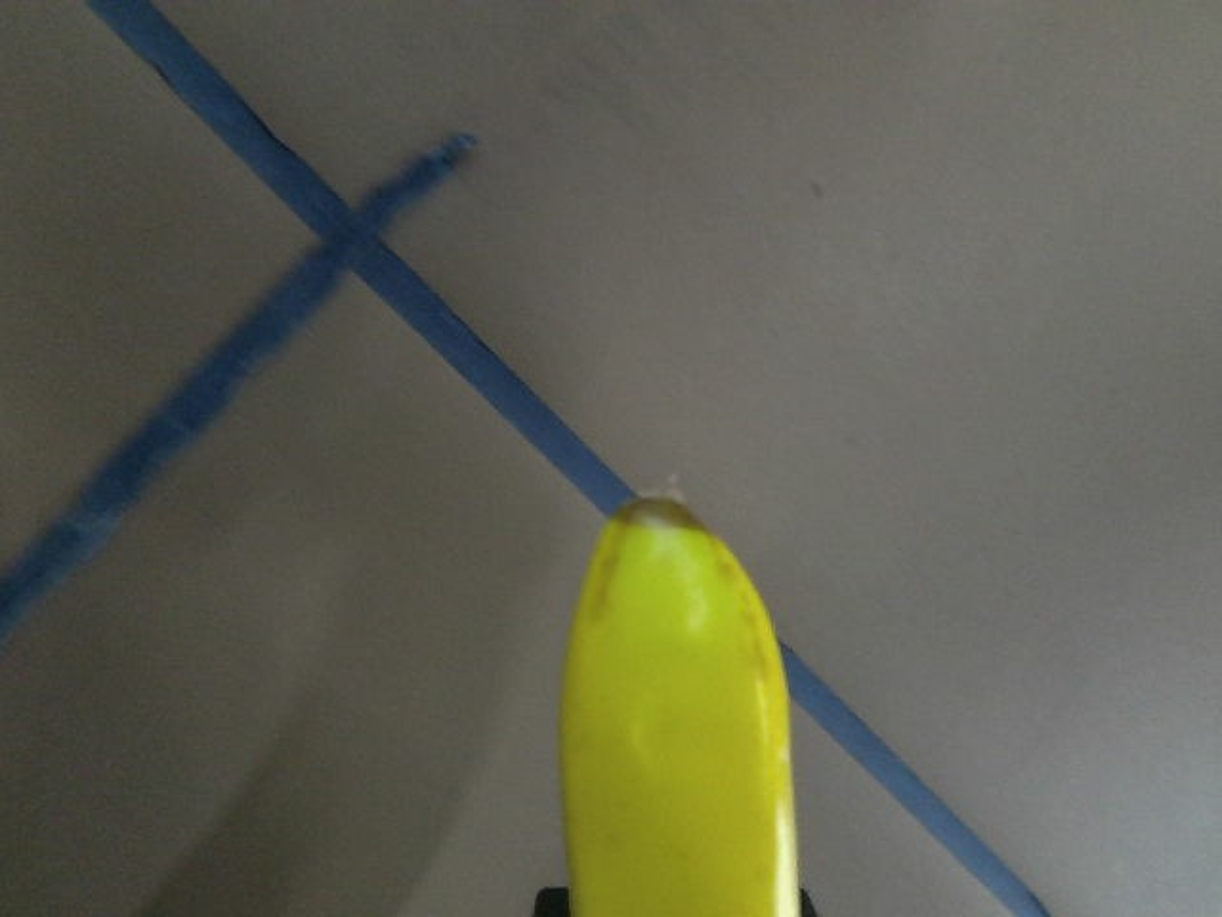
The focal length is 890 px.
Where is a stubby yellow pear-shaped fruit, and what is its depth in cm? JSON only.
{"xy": [676, 702], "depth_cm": 14.2}
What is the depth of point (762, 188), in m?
0.248
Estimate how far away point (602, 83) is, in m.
0.228
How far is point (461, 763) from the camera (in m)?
0.214
